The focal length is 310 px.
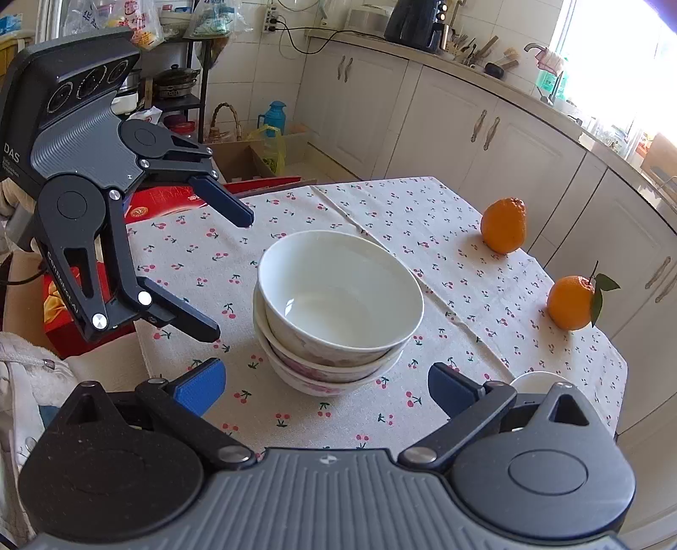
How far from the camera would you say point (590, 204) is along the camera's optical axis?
735mm

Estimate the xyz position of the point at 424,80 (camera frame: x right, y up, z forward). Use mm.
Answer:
(406, 881, 1065)

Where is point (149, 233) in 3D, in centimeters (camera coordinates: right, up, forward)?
(-20.5, 6.5, 31.7)

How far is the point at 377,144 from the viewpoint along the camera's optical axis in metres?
1.410

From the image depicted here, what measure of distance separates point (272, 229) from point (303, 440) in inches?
9.74

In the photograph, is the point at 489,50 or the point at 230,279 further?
the point at 489,50

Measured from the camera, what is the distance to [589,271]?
80.4 centimetres

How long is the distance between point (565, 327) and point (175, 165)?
1.670ft

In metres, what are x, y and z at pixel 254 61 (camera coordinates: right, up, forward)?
(-0.417, 1.294, 1.403)

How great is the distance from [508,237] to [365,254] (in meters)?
0.327

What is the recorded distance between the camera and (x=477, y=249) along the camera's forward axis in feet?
1.511

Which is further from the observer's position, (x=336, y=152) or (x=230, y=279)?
(x=336, y=152)

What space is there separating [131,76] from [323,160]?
117.4 centimetres

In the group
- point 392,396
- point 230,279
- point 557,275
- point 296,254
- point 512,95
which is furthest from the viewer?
point 557,275

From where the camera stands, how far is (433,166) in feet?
3.974

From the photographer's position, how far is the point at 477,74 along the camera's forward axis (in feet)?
2.790

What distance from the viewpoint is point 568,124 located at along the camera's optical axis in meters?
0.670

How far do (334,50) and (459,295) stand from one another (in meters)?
1.657

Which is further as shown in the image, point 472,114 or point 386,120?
point 386,120

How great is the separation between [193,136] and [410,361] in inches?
57.42

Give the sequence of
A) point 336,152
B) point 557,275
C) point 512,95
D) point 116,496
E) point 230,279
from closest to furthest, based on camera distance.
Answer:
1. point 116,496
2. point 230,279
3. point 512,95
4. point 557,275
5. point 336,152

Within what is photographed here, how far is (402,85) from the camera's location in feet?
3.816

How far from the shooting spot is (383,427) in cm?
23.1
